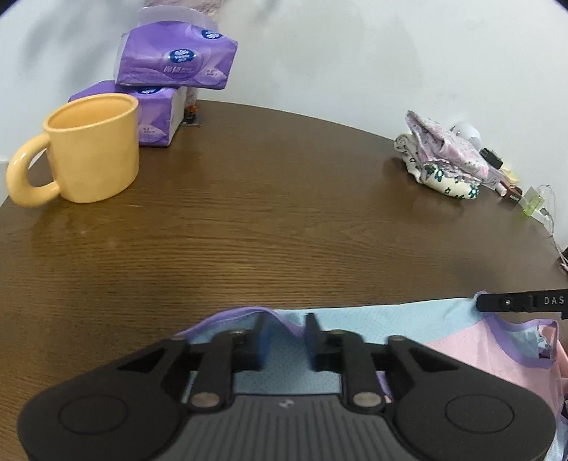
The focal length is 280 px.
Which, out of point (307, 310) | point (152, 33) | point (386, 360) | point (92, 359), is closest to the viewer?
point (386, 360)

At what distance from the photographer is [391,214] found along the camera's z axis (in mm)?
331

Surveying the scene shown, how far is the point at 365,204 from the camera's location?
0.329m

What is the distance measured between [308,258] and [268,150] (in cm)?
18.9

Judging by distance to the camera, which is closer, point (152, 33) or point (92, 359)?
point (92, 359)

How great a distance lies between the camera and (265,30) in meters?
0.417

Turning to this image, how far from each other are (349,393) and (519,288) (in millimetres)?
440

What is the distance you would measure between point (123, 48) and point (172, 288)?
0.256 meters

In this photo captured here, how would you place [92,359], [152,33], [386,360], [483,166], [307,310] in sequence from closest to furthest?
[386,360] < [92,359] < [307,310] < [152,33] < [483,166]

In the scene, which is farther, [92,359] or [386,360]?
[92,359]

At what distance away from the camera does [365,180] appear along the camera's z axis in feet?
1.241

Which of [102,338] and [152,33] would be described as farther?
[152,33]

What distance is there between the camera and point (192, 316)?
168 mm

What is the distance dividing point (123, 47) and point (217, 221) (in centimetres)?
22.3

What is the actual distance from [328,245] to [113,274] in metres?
0.187

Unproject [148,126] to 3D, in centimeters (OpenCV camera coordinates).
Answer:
(-15.6, -12.2, 27.4)

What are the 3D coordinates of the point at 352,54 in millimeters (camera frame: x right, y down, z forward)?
(136, -363, 467)

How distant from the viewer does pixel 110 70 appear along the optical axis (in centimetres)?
40.1

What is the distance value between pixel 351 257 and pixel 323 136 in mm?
287

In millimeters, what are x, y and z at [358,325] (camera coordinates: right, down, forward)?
(55, 70, 190)

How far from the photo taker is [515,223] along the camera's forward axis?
530 millimetres

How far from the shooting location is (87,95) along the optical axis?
0.228 meters

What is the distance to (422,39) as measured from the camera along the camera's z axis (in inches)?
17.25
